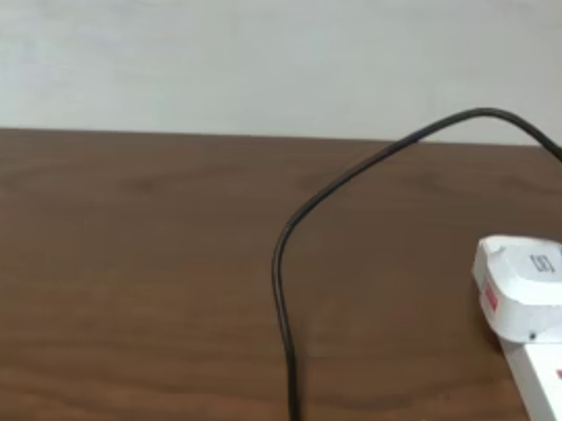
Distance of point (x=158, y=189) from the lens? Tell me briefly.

The estimated depth of point (x=158, y=189) from the camera is 51.6 centimeters.

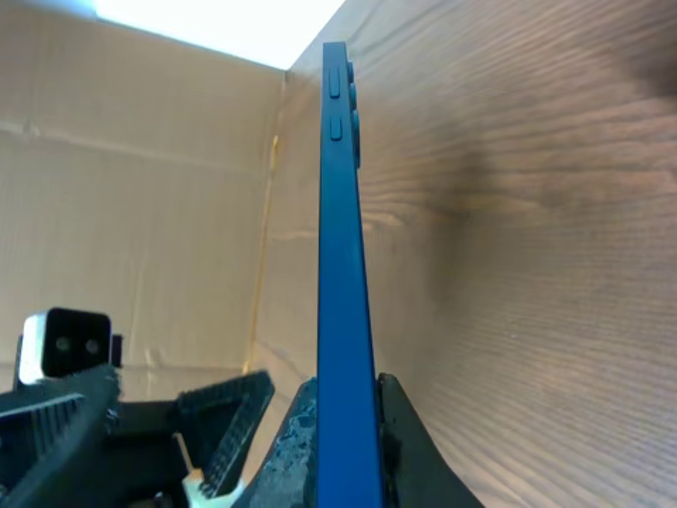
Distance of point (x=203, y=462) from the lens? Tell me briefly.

The estimated depth of point (x=203, y=462) from the camera is 26.7 centimeters.

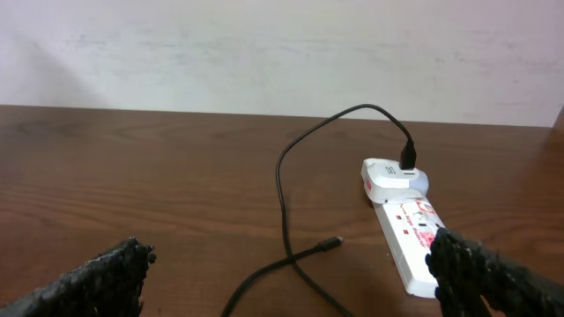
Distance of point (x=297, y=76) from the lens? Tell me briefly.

The estimated depth of point (x=297, y=76) from the camera is 57.1 centimeters.

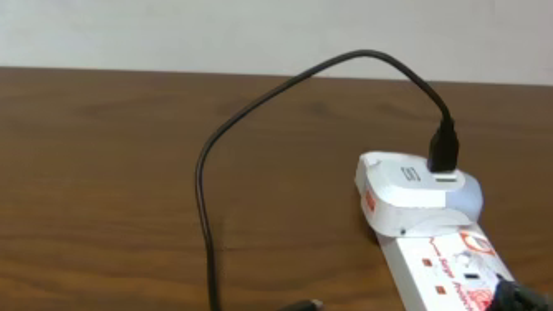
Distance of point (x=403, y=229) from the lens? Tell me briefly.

The estimated depth of point (x=403, y=229) from the camera is 34.6 centimeters.

